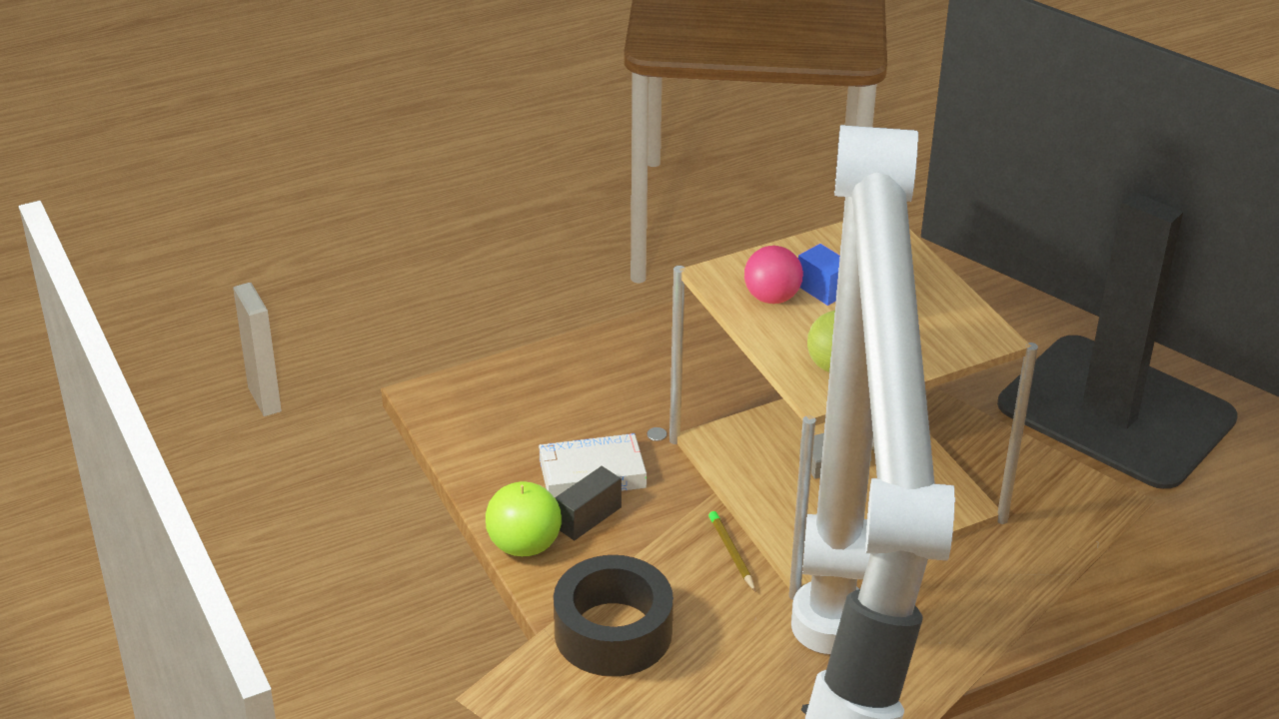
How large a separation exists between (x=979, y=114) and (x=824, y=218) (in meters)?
1.67

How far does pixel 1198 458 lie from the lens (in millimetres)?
2090

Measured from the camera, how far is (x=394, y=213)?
3.75 meters

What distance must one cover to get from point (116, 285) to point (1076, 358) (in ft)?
6.45

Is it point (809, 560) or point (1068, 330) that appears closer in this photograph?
point (809, 560)

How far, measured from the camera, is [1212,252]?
1.97 metres

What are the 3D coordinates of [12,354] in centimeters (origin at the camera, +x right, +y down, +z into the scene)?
(-107.6, -0.9, 340.8)

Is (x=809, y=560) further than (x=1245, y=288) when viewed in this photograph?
No

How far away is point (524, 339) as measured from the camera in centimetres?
345.3

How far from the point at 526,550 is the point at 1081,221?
668 millimetres

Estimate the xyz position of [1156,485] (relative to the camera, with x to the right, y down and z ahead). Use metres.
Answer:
(0.537, 0.131, 2.064)

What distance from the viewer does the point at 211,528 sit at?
307.8 cm

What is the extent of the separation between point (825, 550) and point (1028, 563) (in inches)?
10.84

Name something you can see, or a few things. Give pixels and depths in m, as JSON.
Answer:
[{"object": "ball", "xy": [773, 274], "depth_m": 1.895}, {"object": "monitor", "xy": [1113, 221], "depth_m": 2.034}]

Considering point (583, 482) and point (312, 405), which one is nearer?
point (583, 482)

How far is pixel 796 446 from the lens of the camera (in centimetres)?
209.9

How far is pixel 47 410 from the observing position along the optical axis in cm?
329.3

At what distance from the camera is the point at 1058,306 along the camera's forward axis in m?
2.31
